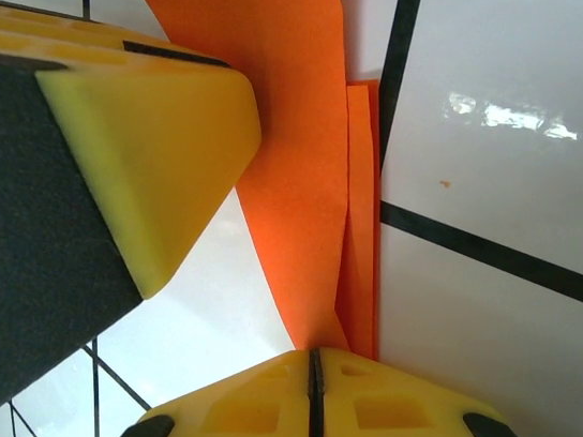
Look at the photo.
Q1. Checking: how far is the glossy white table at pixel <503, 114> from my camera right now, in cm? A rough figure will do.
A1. 6 centimetres

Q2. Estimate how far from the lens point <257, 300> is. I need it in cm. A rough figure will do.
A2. 10 centimetres

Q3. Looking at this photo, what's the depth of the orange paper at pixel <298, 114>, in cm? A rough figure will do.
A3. 8 centimetres

